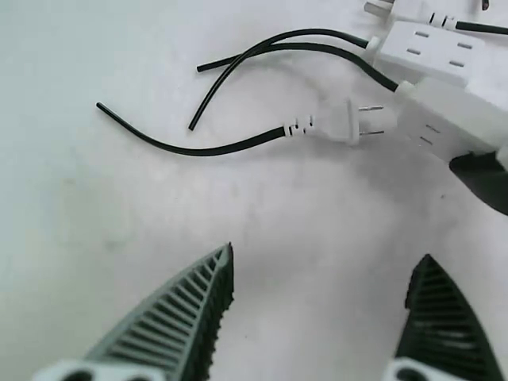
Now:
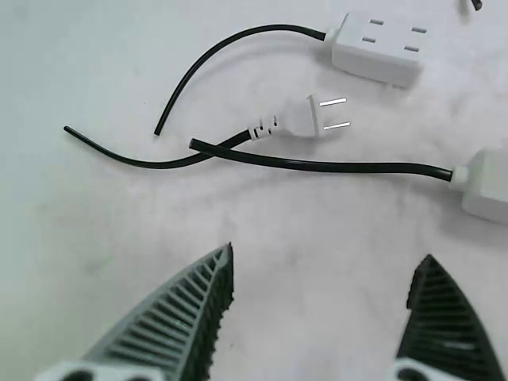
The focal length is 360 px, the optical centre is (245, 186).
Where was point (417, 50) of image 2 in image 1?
[462, 65]
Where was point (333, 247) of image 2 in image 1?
[359, 251]
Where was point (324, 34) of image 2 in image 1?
[366, 42]
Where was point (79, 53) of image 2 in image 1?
[119, 33]
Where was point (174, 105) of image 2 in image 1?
[209, 94]
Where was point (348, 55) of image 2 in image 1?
[391, 63]
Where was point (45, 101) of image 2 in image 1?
[80, 76]
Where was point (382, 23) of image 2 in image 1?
[427, 36]
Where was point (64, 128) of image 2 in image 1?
[96, 104]
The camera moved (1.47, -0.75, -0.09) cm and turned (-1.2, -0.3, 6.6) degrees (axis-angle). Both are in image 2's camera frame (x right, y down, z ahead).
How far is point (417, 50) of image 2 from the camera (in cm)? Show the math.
Same point in image 1: (462, 65)
Lens distortion: small
Corrected for the turn = (462, 65) rotated by (1.2, 0.3, -6.6) degrees = (450, 32)
Shift in x = 450 - 417 = 33 px
Pixels from centre = 450 - 245 = 205 px
Depth = (focal length * move right - pixels from centre * move ahead) / shift = (360 * 1.47 - 205 * (-0.09)) / 33 = (529.2 - (-18.45)) / 33 = 547.65 / 33 = 16.6 cm
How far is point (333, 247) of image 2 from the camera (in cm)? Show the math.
Same point in image 1: (359, 251)
Lens distortion: small
Corrected for the turn = (359, 251) rotated by (1.2, 0.3, -6.6) degrees = (367, 230)
Shift in x = 367 - 333 = 34 px
Pixels from centre = 367 - 245 = 122 px
Depth = (focal length * move right - pixels from centre * move ahead) / shift = (360 * 1.47 - 122 * (-0.09)) / 34 = (529.2 - (-10.98)) / 34 = 540.18 / 34 = 15.9 cm
